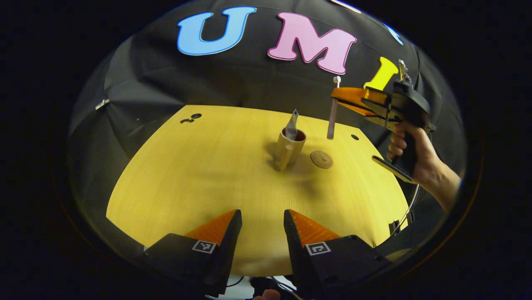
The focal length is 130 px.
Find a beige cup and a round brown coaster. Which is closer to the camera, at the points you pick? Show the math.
Beige cup: at (289, 148), depth: about 31.4 cm
Round brown coaster: at (320, 157), depth: about 45.8 cm
Depths: 31.4 < 45.8
Closer to the camera: beige cup
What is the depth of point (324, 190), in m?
0.349
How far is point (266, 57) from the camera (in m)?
0.411
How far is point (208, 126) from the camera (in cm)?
49.5
